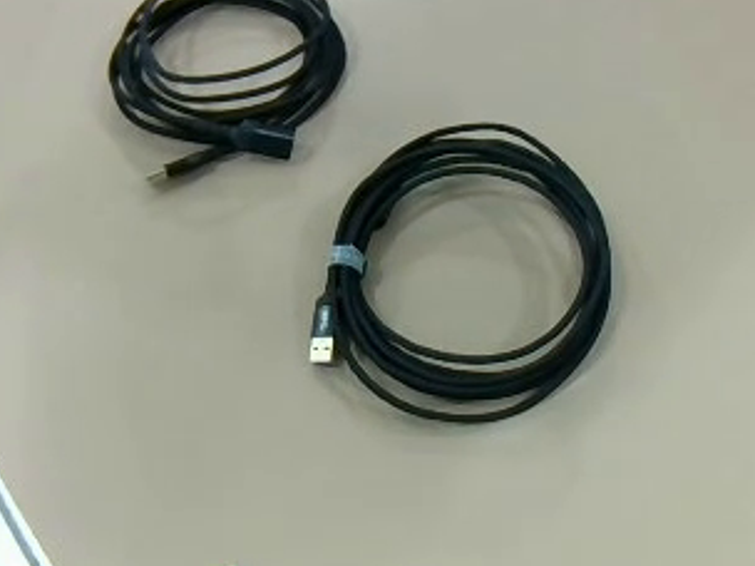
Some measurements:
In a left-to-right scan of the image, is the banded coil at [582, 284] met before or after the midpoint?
after
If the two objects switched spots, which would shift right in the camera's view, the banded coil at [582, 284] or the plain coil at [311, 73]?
the plain coil
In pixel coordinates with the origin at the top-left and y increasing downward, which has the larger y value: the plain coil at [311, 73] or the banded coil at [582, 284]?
the banded coil
